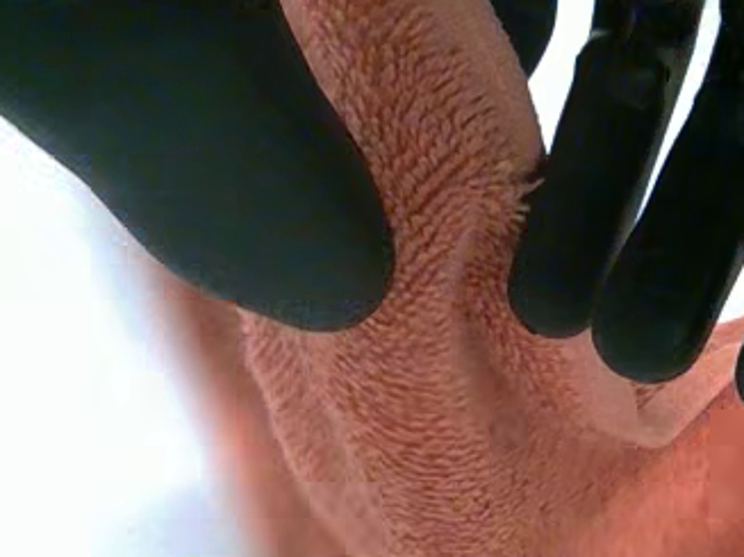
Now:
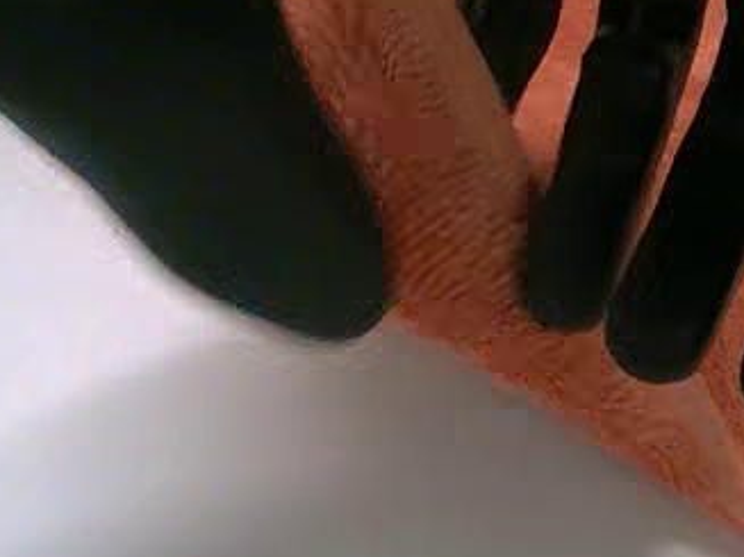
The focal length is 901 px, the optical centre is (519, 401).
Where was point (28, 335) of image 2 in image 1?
out of view
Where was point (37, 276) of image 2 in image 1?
out of view
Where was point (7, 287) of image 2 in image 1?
out of view
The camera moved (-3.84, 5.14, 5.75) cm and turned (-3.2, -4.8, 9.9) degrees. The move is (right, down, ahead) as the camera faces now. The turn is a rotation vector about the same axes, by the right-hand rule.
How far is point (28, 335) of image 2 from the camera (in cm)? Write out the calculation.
Match in image 1: out of view, so can't triangulate
Depth by eye ≈ 17.5 cm
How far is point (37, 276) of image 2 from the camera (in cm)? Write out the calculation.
Match in image 1: out of view, so can't triangulate
Depth by eye ≈ 18.2 cm
